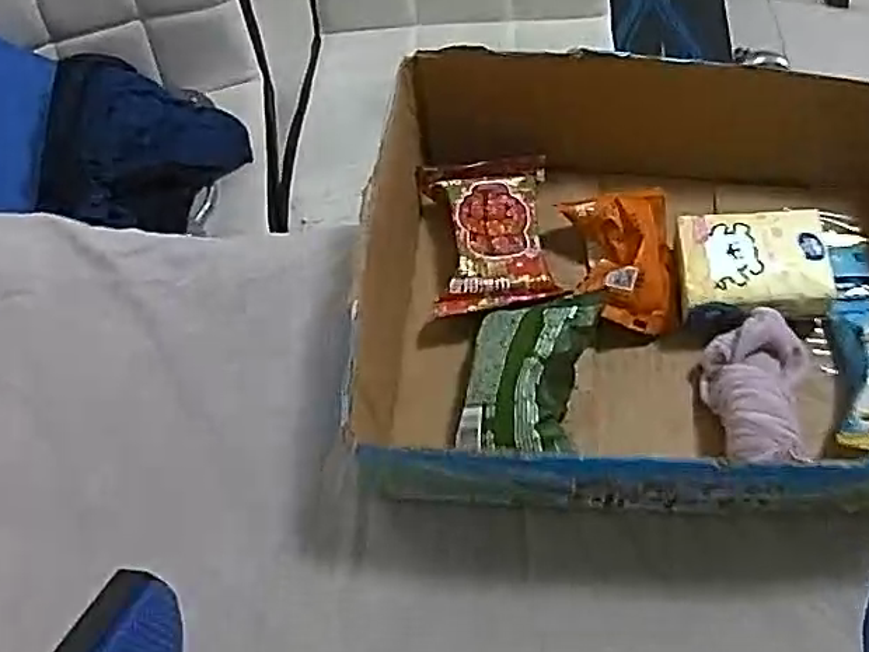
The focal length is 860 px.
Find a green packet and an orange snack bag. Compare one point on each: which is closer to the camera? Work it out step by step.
Green packet: at (530, 345), depth ≈ 48.5 cm
Orange snack bag: at (624, 226), depth ≈ 54.0 cm
Compare the depths: 48.5 < 54.0
Closer: green packet
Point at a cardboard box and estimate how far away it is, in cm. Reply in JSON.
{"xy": [725, 136], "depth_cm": 56.8}
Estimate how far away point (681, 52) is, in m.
1.528
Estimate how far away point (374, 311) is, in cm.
46.5
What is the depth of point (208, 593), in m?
0.469
